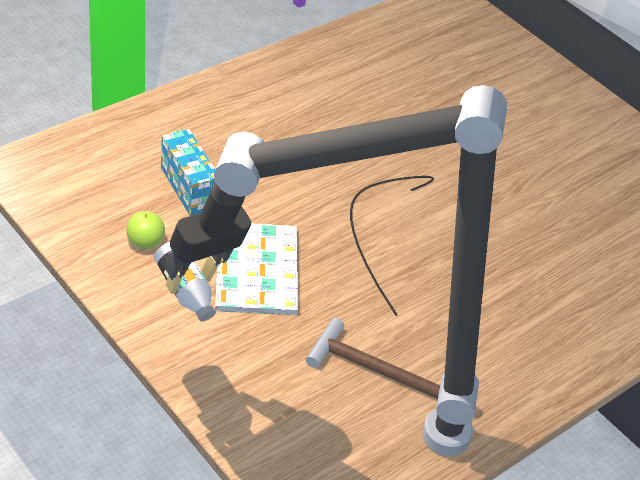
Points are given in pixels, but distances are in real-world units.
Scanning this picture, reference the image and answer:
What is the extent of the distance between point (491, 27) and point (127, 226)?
1.169 m

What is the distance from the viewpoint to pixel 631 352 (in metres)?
2.404

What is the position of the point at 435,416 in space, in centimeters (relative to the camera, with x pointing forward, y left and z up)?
(220.2, -20.2, -30.9)

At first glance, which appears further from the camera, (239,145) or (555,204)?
(555,204)

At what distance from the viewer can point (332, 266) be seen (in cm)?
248.4

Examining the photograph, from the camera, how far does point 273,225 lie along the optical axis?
2.528 meters

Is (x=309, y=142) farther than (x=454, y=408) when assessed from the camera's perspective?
No

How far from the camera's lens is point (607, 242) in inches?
102.97

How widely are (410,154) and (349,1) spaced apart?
2170 millimetres

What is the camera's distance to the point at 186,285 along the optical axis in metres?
2.043

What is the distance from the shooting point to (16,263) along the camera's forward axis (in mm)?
3666

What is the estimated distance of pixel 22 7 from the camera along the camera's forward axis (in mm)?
4553

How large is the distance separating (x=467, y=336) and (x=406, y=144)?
39.9 centimetres

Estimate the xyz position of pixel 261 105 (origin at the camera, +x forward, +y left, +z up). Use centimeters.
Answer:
(281.7, 13.1, 30.1)

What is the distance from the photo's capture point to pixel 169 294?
94.00 inches

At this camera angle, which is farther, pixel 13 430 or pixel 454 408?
pixel 13 430

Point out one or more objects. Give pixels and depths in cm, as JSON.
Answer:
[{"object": "bottle", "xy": [189, 286], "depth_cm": 204.2}, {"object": "hammer", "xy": [365, 360], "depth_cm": 229.3}]

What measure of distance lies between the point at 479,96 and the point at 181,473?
5.870ft
